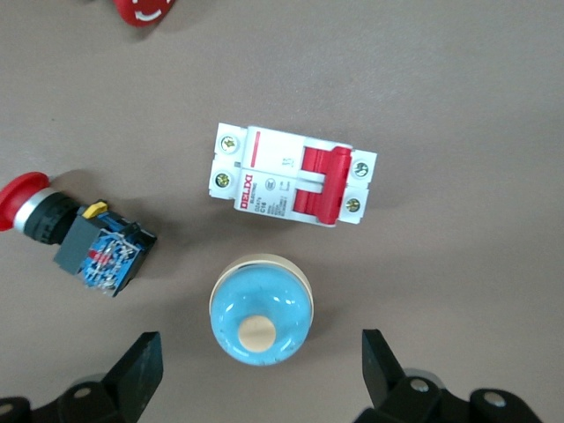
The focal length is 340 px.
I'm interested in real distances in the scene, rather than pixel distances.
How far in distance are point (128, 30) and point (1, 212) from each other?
12.0cm

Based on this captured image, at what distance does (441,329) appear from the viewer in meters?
0.223

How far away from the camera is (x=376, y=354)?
12.5cm

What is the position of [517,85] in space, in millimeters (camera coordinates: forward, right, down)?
(196, 136, -74)

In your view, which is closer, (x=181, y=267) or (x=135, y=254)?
(x=135, y=254)

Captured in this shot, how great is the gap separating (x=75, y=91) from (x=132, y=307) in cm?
13.6

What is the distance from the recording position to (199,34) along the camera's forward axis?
191 mm

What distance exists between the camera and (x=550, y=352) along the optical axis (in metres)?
0.226

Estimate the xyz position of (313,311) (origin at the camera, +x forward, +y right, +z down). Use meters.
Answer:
(0.204, 0.018, 0.059)

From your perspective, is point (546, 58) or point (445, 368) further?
point (445, 368)

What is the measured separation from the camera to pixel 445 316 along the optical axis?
222 millimetres

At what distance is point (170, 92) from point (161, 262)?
0.338 ft

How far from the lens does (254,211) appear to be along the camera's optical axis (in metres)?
0.146

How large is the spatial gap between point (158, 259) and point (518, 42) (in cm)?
24.8

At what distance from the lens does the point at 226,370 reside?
0.229 meters

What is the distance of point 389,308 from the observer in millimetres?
221

